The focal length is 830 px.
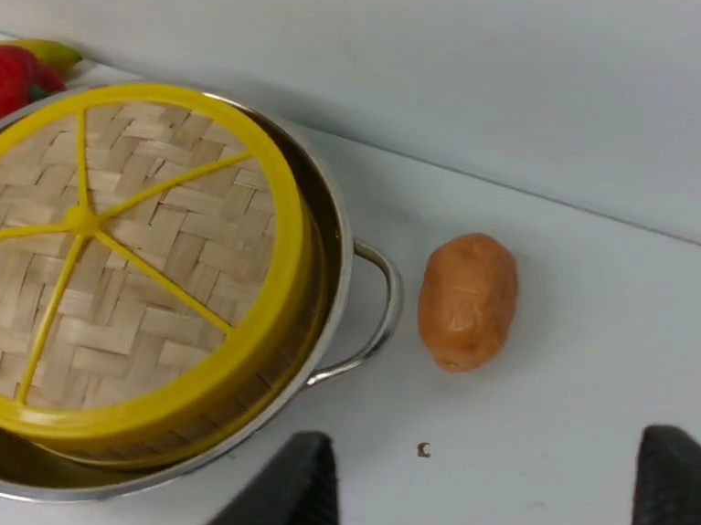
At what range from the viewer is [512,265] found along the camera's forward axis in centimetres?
53.6

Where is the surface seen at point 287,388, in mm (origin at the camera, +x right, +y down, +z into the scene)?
(-35, 70, 467)

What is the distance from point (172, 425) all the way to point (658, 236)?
348mm

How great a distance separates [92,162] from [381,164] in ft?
0.674

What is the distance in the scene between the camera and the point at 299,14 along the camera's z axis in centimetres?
54.5

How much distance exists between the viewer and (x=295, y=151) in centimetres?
54.7

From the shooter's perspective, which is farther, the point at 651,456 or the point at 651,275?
the point at 651,275

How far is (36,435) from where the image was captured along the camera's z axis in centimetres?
45.7

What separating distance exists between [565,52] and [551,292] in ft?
0.545

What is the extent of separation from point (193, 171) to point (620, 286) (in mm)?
289

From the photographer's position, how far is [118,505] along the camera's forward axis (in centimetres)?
51.7

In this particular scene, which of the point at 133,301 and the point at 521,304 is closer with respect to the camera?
the point at 133,301

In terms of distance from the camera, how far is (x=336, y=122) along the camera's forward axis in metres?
0.633

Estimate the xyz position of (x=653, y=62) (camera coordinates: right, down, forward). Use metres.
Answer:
(0.170, -0.113, 0.453)

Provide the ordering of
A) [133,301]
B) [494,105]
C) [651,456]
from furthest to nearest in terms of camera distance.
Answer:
[494,105]
[133,301]
[651,456]

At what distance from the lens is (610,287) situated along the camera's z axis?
0.555m

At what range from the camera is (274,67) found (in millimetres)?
607

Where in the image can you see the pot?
(337, 231)
